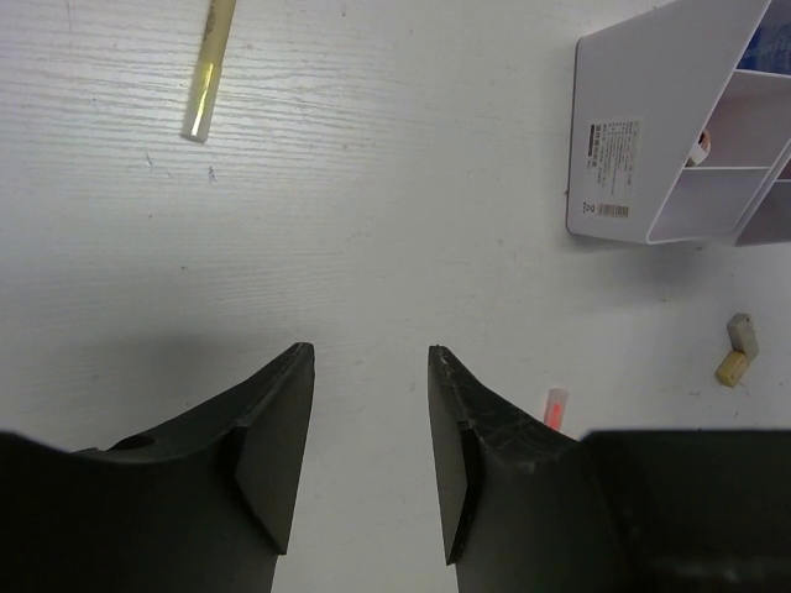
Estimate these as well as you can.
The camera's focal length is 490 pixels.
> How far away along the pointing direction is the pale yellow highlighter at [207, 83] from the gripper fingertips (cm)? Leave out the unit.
16.5
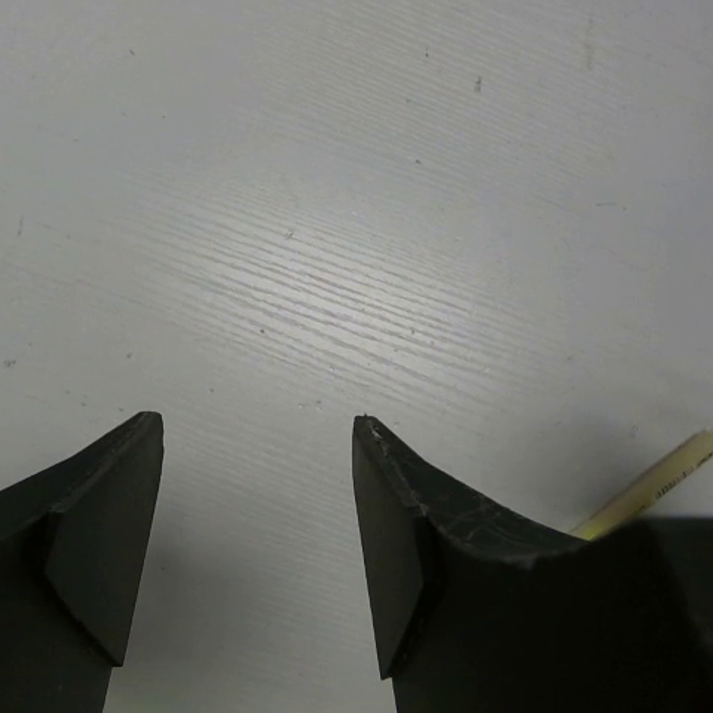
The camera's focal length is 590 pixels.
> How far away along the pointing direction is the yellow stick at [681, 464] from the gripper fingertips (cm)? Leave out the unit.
6.0
